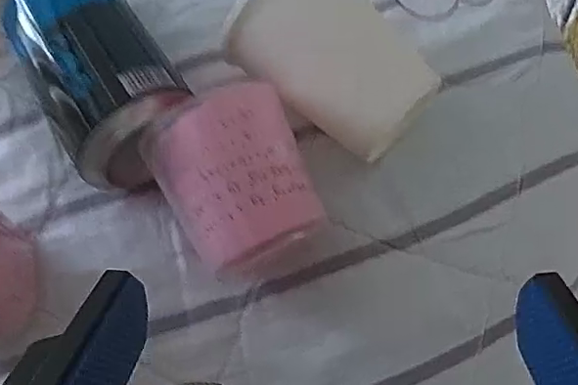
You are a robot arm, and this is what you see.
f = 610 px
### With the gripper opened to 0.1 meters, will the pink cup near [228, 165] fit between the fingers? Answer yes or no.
Yes.

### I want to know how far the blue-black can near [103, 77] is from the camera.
Roughly 0.246 meters.

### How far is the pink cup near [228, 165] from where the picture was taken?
Roughly 0.237 meters.

